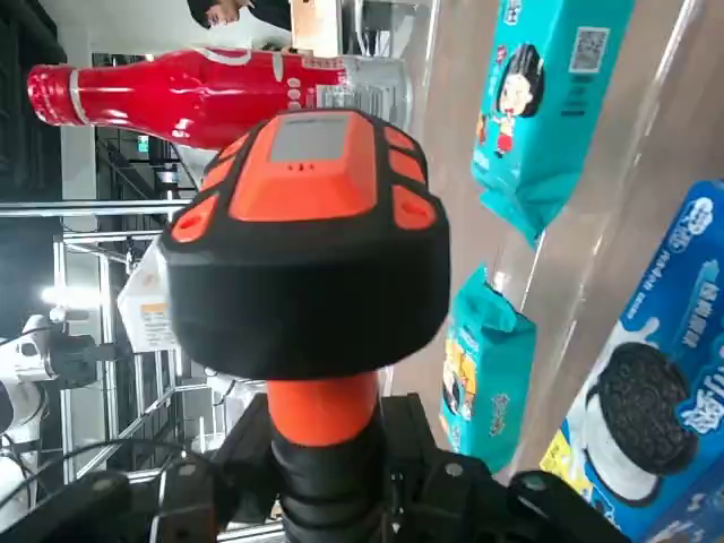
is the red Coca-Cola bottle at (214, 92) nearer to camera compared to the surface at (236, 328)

no

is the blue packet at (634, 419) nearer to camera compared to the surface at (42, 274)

yes

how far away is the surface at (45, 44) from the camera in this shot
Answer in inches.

171.3 inches

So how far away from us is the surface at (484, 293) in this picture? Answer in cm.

23.1 centimetres

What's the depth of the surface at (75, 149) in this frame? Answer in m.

4.673 metres

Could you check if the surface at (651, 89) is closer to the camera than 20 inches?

yes

